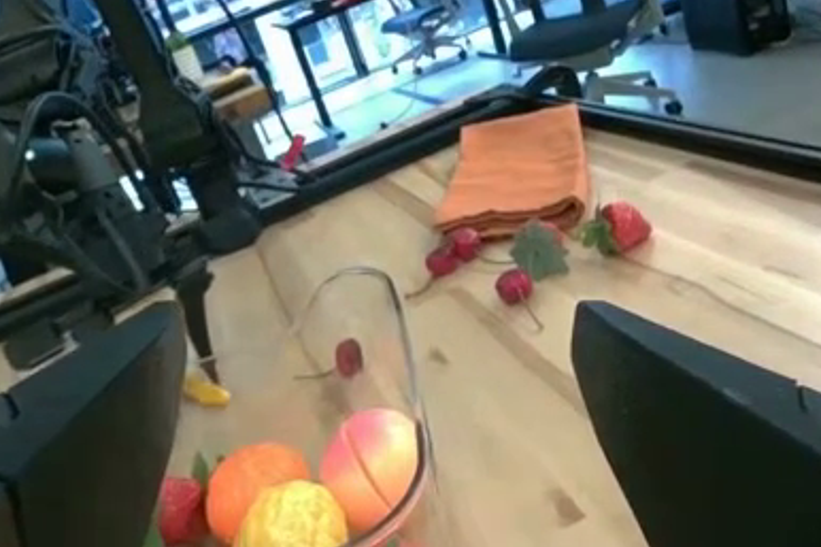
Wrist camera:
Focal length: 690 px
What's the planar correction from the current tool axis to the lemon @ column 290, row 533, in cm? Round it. Shift 3 cm left and 16 cm down.
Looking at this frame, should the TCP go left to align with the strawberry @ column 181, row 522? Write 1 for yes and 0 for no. 1
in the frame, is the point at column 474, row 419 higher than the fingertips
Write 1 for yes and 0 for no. 0.
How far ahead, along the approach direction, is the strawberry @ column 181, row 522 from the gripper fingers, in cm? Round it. 15 cm.
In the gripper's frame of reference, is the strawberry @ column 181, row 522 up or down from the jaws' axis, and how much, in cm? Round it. Shift 19 cm down.
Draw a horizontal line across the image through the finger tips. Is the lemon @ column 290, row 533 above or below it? In the image, the lemon @ column 290, row 533 is below the finger tips.
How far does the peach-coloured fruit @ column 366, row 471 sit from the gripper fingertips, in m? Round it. I estimate 0.21 m.
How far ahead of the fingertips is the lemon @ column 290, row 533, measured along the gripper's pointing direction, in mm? 113 mm in the pointing direction.
